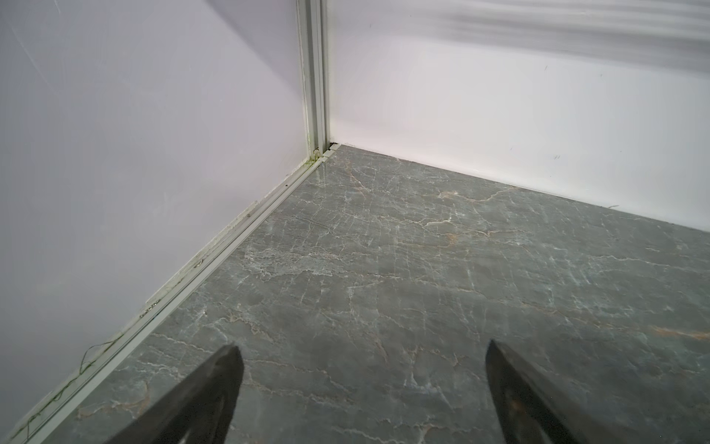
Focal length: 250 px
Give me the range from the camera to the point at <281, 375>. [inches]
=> Close to 7.3 in.
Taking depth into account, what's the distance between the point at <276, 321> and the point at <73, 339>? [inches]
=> It's about 6.8 in.
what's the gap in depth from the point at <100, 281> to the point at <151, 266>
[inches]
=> It's 1.6 in deeper.
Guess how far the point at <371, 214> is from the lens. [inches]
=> Its depth is about 12.8 in.
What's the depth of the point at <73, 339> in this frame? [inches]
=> That's 8.4 in.
